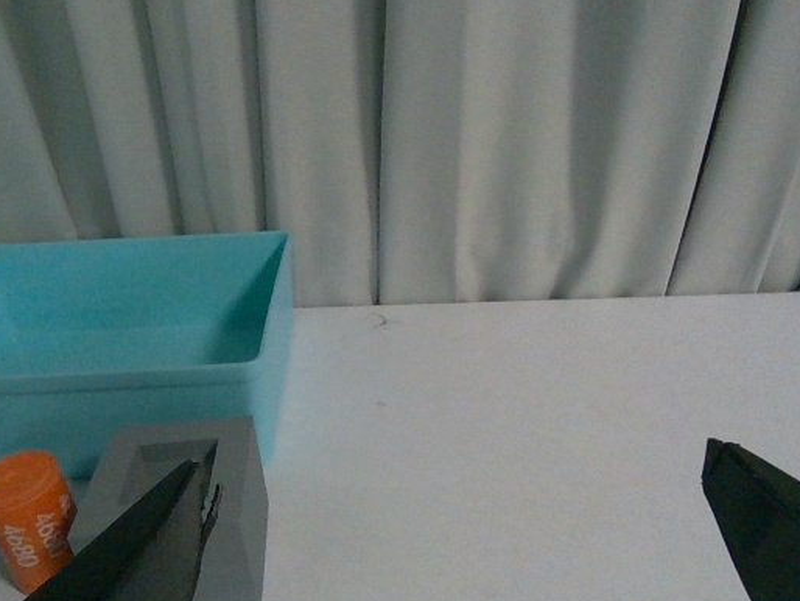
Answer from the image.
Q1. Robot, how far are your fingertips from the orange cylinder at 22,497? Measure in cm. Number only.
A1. 33.3

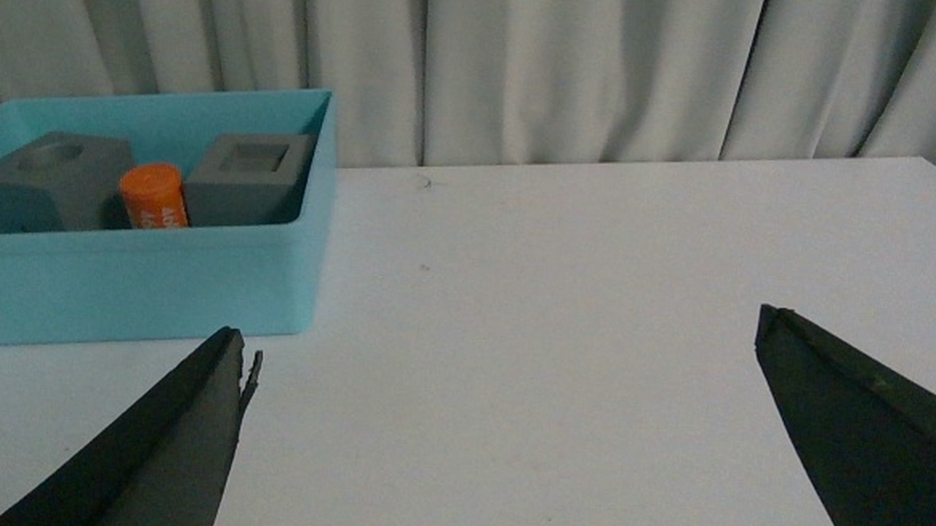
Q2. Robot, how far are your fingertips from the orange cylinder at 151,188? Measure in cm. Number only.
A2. 44.9

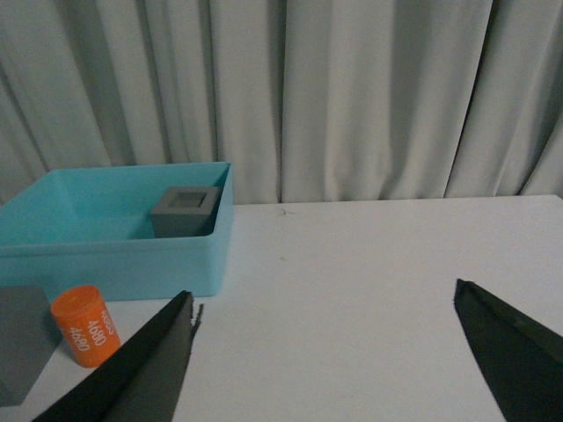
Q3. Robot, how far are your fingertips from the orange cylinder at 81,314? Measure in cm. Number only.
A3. 33.3

